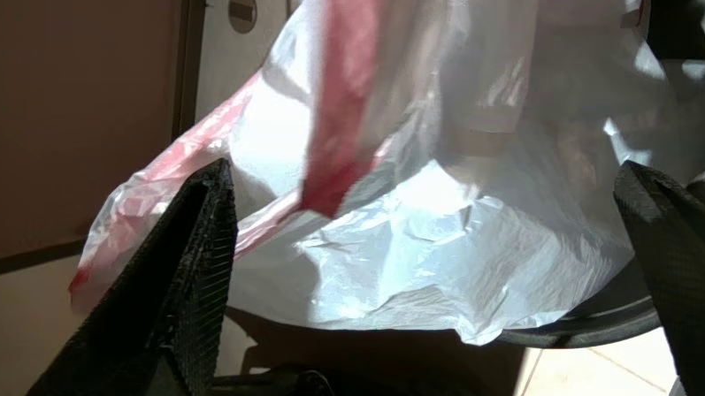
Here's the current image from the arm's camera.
<question>Find the real distance, not the image one, between the spot at pixel (60, 199) and the spot at pixel (284, 346). No need to be exact. Reply in plain English.</question>
<answer>I'd say 383 millimeters.</answer>
<question>How far is the spot at pixel (38, 133) to the spot at pixel (253, 46)? No need to be exact. Reply in plain English.</question>
<answer>That's roughly 307 millimeters.</answer>
<question>How far from the camera would you say the spot at pixel (137, 4) is? No need to be exact. Reply in plain English.</question>
<answer>About 790 millimeters.</answer>
<question>Depth to the spot at pixel (253, 46), please. No need to be exact. Reply in plain English.</question>
<answer>Close to 759 millimeters.</answer>
<question>How far is it from the spot at pixel (103, 23) over to the spot at pixel (604, 316)? No need to be exact. Reply in plain English.</question>
<answer>About 737 millimeters apart.</answer>
<question>Ranking the spot at pixel (38, 133) and the spot at pixel (604, 316) by distance from the camera, which comes out farther? Reply in plain English.</question>
<answer>The spot at pixel (38, 133) lies farther out.</answer>
<question>Are the camera and the spot at pixel (60, 199) less than 1700 millimeters apart? Yes or no?</question>
<answer>yes</answer>
<question>Estimate the distance between the camera and the spot at pixel (103, 23). No need to be exact. Reply in plain English.</question>
<answer>Close to 770 millimeters.</answer>
